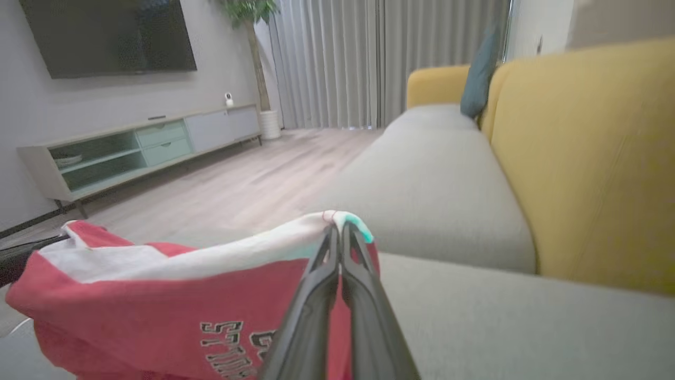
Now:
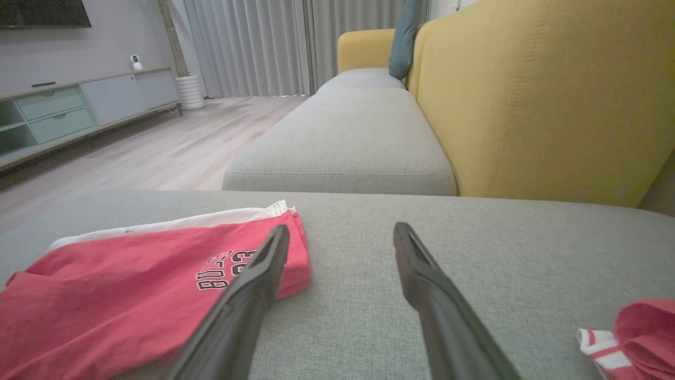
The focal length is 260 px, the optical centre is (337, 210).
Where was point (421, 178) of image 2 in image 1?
[495, 244]
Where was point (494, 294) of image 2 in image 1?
out of view
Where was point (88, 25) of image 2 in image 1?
[195, 69]
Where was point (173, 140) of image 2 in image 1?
[253, 167]
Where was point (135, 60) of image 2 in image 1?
[228, 97]
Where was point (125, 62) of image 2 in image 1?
[220, 98]
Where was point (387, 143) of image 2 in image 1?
[459, 201]
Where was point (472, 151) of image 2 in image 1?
[556, 222]
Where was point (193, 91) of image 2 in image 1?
[273, 124]
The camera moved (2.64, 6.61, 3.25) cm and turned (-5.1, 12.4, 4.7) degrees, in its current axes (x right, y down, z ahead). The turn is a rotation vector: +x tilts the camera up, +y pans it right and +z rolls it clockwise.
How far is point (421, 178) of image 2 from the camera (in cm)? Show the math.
Same point in image 1: (495, 244)
Lens distortion: small
Without the rotation = (495, 244) rotated by (5.1, -12.4, -4.7) degrees = (426, 209)
Parallax in y = 209 − 178 = 31 px
Pixels from centre = 209 − 210 = -1 px
Depth = (focal length × move down − pixels from centre × move ahead) / parallax = (260 × 6.61 − (-1) × 3.25) / 31 = (1718.6 − (-3.25)) / 31 = 1721.85 / 31 = 55.5 cm
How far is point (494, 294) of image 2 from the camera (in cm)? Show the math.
Same point in image 1: out of view, so can't triangulate
Depth by eye ≈ 22.2 cm
